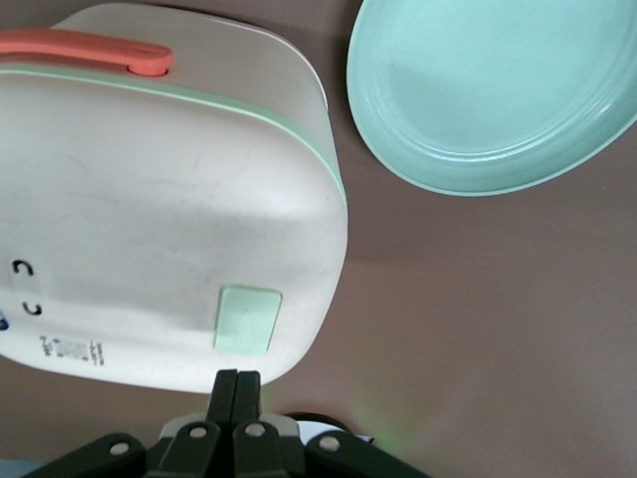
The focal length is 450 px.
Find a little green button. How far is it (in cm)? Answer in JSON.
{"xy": [248, 309], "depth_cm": 18.7}
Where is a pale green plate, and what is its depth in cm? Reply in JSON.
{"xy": [493, 56], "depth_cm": 29.1}
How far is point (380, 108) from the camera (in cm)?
31.1
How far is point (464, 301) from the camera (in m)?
0.44
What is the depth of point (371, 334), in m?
0.48
